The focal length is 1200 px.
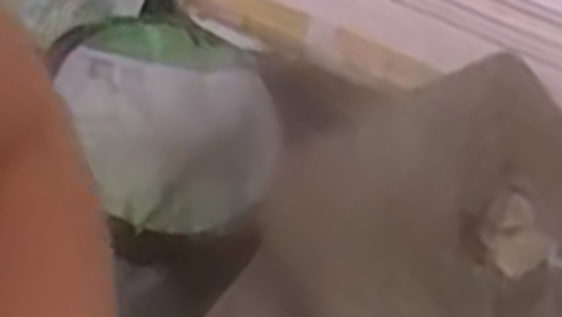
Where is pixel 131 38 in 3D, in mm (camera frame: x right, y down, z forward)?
(-98, -78, 811)

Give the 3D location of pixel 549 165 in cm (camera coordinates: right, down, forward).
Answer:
(12.1, 0.3, 53.8)

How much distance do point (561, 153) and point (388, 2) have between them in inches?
4.98

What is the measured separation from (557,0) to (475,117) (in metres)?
0.07

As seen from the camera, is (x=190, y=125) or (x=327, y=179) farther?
(x=190, y=125)

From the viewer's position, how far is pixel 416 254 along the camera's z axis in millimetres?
520

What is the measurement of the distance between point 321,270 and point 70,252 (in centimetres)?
15.3

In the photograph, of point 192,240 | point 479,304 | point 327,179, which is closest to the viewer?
point 479,304

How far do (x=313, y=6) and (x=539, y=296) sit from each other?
0.687 ft

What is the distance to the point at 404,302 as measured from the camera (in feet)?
1.66

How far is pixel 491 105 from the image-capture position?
56.5cm

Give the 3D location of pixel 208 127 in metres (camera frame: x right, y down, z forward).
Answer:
(-0.046, -0.019, 0.780)

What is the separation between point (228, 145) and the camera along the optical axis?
771 millimetres

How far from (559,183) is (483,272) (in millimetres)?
57

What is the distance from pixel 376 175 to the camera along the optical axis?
55.2 centimetres

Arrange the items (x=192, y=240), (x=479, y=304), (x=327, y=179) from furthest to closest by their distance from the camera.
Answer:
1. (x=192, y=240)
2. (x=327, y=179)
3. (x=479, y=304)

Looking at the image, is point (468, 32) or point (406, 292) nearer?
point (406, 292)

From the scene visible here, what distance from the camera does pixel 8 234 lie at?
394 millimetres

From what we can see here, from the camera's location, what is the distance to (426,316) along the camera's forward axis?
50.2 centimetres

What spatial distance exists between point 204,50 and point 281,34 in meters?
0.19

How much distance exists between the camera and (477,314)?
0.50 metres

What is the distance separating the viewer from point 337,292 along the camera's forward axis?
514 mm
